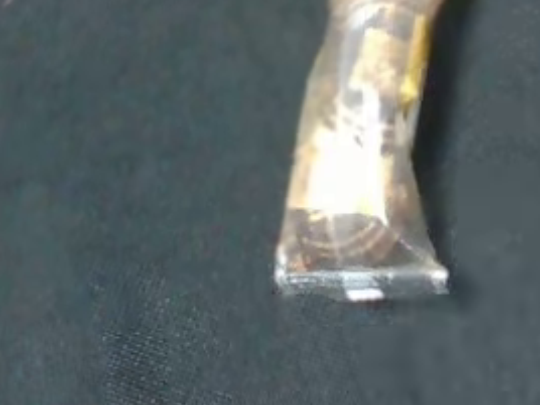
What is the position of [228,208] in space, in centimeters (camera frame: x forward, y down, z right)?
(41.2, 0.2, -1.4)

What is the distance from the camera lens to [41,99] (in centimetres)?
42.1

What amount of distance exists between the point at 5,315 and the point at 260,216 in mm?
91

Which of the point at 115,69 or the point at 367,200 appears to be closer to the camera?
the point at 367,200

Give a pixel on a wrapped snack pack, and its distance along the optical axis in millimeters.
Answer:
[371,103], 383 millimeters

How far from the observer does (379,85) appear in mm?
384

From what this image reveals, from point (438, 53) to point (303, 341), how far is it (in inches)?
4.29

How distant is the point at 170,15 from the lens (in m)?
0.43

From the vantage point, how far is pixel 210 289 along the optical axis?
0.41 metres

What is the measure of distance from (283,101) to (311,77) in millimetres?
18

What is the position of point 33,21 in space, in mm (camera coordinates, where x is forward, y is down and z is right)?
(426, -64, -84)

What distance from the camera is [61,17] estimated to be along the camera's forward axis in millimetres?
426

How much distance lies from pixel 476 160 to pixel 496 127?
0.01 metres

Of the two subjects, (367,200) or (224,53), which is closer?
(367,200)

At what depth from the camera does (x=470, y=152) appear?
0.41 m

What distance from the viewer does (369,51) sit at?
0.39 m

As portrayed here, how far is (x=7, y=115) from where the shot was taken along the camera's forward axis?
0.42m
